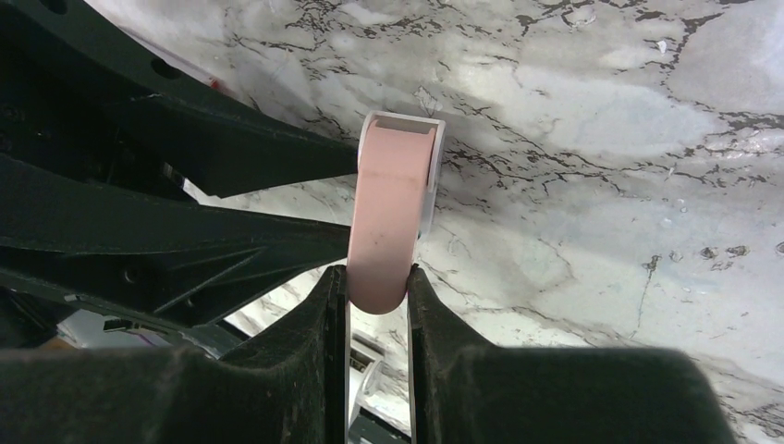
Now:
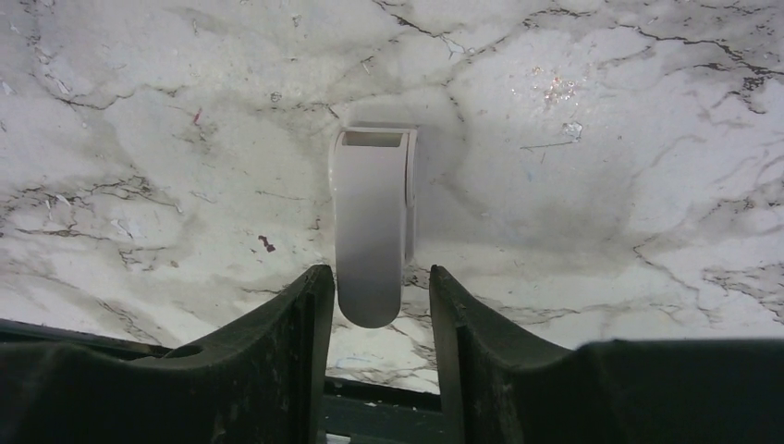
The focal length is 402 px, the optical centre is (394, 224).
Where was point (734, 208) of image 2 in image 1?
out of view
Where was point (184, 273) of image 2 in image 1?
hidden
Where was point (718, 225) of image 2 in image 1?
out of view
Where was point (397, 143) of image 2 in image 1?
moved
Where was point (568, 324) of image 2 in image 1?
out of view
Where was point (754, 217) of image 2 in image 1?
out of view
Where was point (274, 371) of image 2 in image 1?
on the gripper
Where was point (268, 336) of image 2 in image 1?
on the gripper
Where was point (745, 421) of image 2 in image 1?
on the gripper
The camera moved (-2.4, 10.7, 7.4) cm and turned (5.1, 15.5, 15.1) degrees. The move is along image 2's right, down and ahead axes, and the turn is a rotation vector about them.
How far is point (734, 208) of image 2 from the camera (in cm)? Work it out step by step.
Same point in image 1: out of view, so can't triangulate
Depth by eye ≈ 14.5 cm
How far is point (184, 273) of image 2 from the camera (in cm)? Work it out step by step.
Same point in image 1: hidden, so can't triangulate
Depth by eye ≈ 19.8 cm
